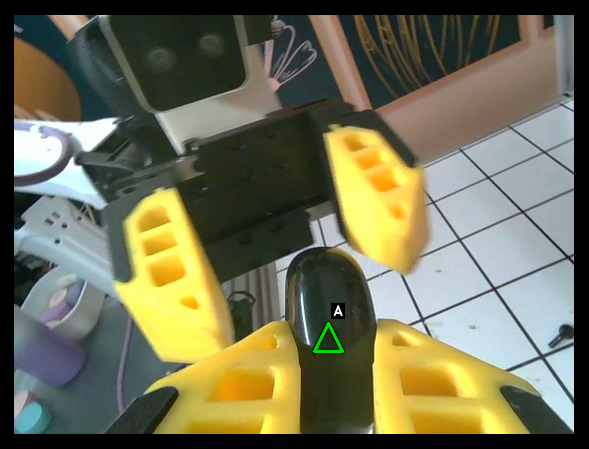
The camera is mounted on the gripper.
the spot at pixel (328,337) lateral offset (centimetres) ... left 0.2
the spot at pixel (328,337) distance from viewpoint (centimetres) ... 8.0
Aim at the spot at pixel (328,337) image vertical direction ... up
